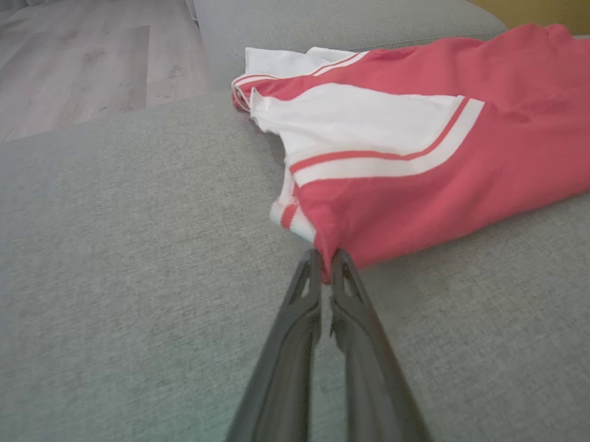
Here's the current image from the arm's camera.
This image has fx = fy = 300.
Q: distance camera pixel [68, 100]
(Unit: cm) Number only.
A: 122.8
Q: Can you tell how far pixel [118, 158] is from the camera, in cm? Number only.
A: 22.2
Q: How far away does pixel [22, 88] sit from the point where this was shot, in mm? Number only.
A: 1352
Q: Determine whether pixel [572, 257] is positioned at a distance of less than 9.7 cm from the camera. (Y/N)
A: N
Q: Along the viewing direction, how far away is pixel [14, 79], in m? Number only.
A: 1.433
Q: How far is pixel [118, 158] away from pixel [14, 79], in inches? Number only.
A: 69.7
